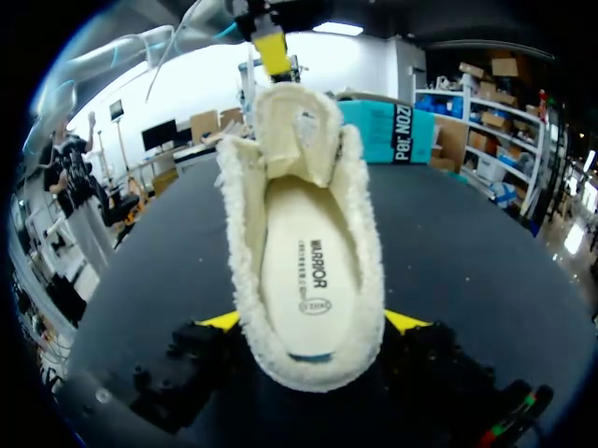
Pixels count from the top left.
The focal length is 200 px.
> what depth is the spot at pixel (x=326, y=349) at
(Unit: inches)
3.0 inches
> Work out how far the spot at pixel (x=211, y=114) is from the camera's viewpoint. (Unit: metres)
1.320 metres
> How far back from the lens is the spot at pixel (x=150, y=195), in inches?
94.9 inches
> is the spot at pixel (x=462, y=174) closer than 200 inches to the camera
yes
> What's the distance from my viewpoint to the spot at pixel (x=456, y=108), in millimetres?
1690 millimetres
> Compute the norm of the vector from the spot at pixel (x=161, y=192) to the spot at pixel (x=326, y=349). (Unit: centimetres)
314.7 centimetres
